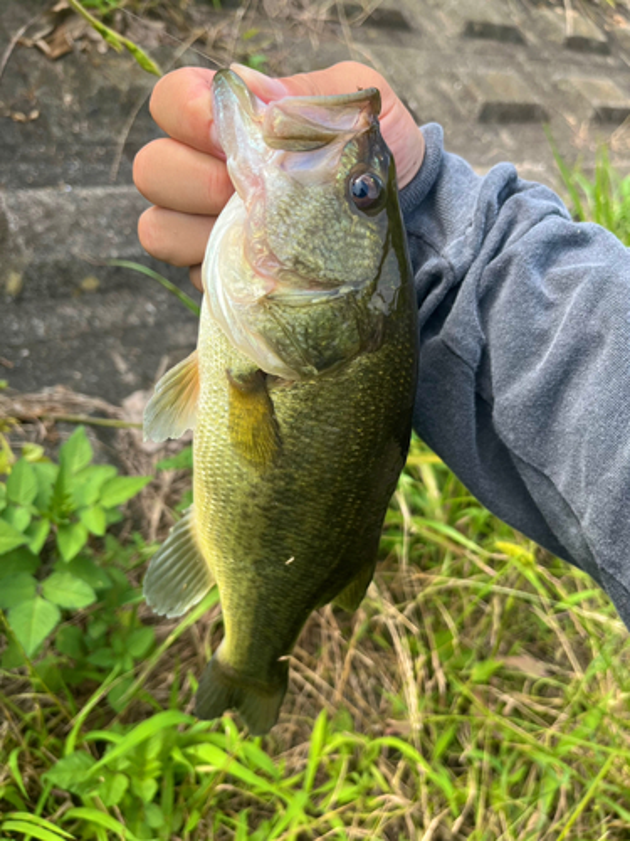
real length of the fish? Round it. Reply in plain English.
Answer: About 26 cm, I think.
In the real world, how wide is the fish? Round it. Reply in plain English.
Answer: Something like 10 cm.
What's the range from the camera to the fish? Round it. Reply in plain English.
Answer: Its depth is about 35 cm.
